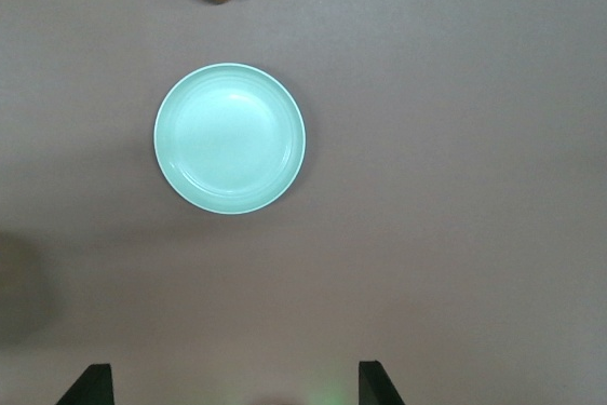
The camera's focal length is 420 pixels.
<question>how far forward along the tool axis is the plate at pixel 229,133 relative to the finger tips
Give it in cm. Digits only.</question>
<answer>42.2</answer>
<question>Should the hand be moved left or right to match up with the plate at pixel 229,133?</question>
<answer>left</answer>
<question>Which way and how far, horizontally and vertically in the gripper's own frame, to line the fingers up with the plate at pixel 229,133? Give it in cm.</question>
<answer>4.2 to the left; 10.9 up</answer>
